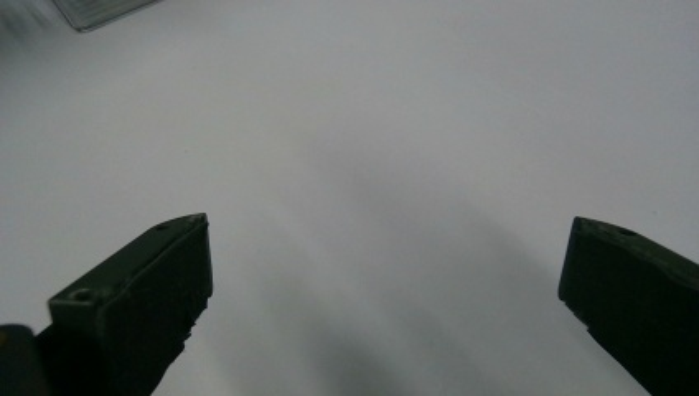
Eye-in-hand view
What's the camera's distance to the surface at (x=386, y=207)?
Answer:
16.4 cm
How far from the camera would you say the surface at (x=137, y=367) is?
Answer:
6.2 cm
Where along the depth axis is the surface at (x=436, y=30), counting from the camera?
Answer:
24.1 cm
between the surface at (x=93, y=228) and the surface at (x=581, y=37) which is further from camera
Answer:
The surface at (x=581, y=37)
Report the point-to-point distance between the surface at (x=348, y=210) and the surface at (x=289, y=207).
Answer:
2.8 cm
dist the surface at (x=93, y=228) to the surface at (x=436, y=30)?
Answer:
23.2 cm
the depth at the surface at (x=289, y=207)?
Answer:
16.8 cm
